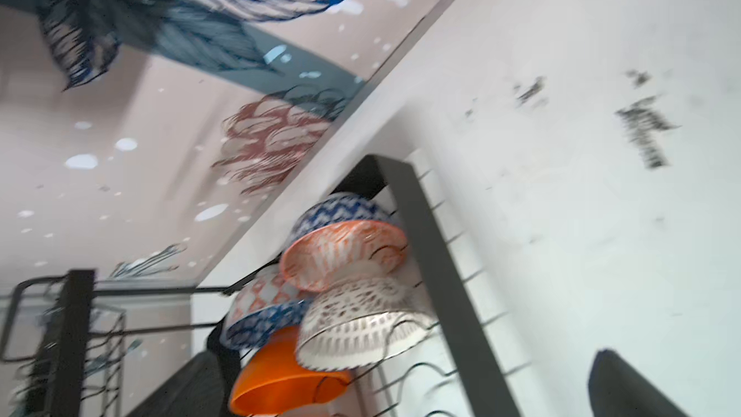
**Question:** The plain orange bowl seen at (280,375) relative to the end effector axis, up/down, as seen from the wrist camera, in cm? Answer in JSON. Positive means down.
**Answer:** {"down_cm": 22.4}

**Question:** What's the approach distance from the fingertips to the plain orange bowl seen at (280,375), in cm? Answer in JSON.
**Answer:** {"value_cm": 15.4}

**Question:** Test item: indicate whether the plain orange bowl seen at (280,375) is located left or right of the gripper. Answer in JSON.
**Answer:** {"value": "left"}

